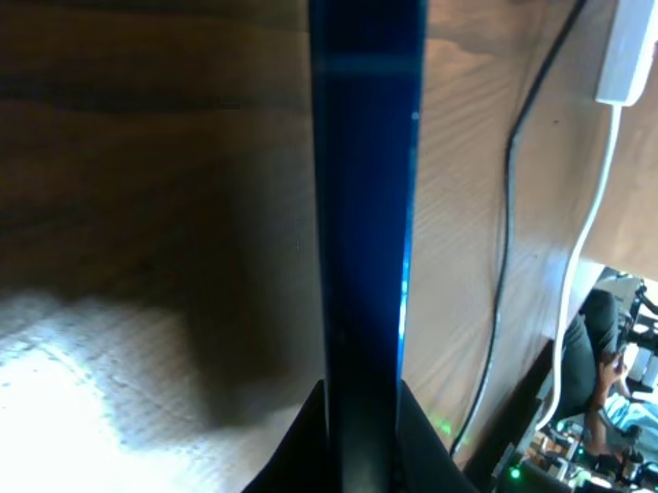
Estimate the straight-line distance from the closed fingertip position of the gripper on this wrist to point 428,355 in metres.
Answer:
0.15

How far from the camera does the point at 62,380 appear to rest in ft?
0.30

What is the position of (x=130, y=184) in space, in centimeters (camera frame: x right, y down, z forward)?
(-3.8, -1.2, 8.9)

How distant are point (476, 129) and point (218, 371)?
0.15 m

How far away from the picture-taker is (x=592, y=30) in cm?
28.0

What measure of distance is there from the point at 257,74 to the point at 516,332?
14.21 inches

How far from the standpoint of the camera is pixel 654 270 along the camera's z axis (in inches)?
30.29

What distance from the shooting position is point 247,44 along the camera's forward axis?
0.10 m

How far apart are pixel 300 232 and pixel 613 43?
1.054 ft

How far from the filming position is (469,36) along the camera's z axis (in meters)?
0.17

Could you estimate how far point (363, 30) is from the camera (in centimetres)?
4.2

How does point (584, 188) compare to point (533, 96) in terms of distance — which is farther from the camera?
point (584, 188)

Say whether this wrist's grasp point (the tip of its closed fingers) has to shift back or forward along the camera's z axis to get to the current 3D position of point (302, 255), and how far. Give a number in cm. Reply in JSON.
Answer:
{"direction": "forward", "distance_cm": 3.9}

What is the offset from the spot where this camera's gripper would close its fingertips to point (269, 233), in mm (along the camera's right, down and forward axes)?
(-23, -37, 26)

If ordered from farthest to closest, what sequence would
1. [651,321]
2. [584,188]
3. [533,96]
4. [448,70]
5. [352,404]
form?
[651,321], [584,188], [533,96], [448,70], [352,404]

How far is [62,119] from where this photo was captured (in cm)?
7.7

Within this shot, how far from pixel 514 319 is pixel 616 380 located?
5.825 feet

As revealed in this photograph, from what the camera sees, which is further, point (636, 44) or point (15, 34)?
point (636, 44)

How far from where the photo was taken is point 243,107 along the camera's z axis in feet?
0.34

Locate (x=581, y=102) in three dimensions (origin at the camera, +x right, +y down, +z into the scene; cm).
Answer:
(18.7, -10.7, 31.4)

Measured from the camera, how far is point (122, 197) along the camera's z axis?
0.09 m

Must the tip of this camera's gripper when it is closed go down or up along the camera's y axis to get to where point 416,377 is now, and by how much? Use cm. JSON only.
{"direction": "down", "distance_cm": 3.6}

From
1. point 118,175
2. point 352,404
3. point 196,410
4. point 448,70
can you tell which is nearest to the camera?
point 352,404

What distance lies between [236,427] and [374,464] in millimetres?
81

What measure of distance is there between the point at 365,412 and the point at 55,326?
62 millimetres

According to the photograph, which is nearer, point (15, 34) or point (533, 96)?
point (15, 34)

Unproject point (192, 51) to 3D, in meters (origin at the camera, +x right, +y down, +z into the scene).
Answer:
(-0.027, -0.038, 0.090)
